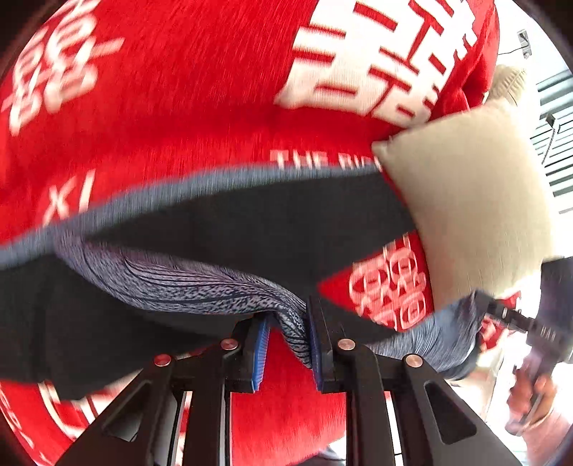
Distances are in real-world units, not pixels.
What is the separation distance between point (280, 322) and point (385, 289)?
10.59 inches

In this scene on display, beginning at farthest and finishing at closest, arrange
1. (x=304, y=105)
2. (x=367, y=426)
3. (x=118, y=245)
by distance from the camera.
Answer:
1. (x=304, y=105)
2. (x=118, y=245)
3. (x=367, y=426)

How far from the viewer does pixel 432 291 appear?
0.37m

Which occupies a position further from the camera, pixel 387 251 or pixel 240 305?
pixel 387 251

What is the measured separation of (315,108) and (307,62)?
0.09m

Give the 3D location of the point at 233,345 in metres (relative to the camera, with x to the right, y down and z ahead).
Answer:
(-0.022, 0.042, 0.082)

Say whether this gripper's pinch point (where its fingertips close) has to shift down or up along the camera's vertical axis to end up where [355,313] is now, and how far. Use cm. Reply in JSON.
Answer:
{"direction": "down", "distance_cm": 6.4}

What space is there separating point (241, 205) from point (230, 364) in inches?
8.62

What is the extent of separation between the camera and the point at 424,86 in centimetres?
30.0

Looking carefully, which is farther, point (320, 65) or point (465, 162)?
point (465, 162)

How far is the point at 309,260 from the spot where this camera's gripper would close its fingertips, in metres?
0.15

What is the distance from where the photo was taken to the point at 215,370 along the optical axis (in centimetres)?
6.6

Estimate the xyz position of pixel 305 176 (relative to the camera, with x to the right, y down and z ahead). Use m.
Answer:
(0.026, -0.098, 0.319)

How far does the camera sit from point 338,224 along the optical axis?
1.032 feet

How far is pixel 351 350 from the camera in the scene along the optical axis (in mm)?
78

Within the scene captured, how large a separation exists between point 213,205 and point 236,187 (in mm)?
38

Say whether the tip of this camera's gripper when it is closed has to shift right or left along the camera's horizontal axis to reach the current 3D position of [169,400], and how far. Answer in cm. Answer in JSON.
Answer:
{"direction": "left", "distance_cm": 4.0}

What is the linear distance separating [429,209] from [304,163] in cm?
26.0

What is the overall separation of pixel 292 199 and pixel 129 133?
0.25 meters

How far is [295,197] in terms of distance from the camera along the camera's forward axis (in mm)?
300

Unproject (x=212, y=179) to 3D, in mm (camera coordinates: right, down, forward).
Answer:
(-97, -81, 266)

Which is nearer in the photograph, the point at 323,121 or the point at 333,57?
the point at 333,57

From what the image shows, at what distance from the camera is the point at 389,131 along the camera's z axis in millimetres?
393

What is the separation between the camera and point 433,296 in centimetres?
36.9

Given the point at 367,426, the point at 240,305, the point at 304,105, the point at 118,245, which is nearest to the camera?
the point at 367,426

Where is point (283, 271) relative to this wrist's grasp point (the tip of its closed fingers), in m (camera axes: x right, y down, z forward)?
(-0.005, -0.001, 0.136)

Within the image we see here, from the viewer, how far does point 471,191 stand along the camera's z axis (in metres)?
0.30
